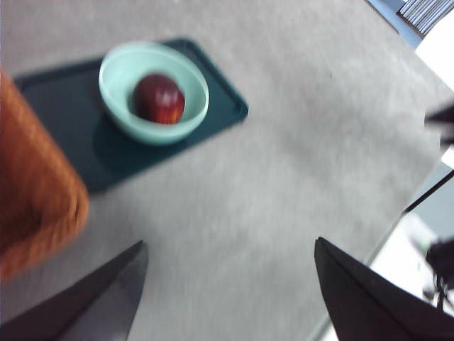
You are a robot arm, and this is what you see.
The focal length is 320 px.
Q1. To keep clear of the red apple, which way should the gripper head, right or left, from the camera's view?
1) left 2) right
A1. 2

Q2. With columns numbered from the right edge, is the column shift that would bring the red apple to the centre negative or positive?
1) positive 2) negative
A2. 2

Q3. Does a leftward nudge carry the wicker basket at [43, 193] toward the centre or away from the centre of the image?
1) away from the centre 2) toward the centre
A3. 1

